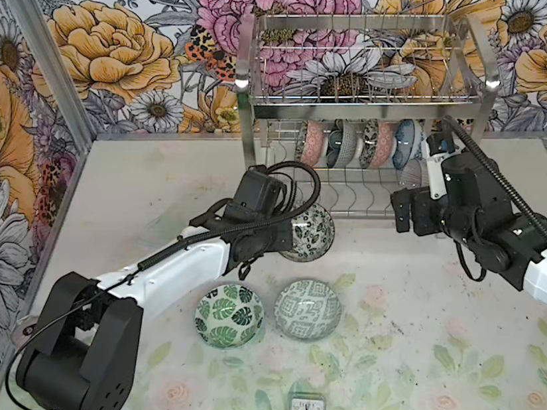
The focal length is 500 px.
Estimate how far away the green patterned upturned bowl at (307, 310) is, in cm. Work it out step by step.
Endpoints: (307, 277), (307, 343)
Physical span ≈ 11.5 cm
Span in pixels = 343 − 277 = 66 px
Distance = focal length × physical span ÷ span in pixels = 500 × 11.5 ÷ 66 = 87.1 cm
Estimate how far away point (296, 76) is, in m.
1.132
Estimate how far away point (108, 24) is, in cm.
102.9
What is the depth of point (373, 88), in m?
1.152
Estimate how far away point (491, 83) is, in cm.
76.0
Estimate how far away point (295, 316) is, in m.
0.924
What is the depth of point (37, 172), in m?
1.046
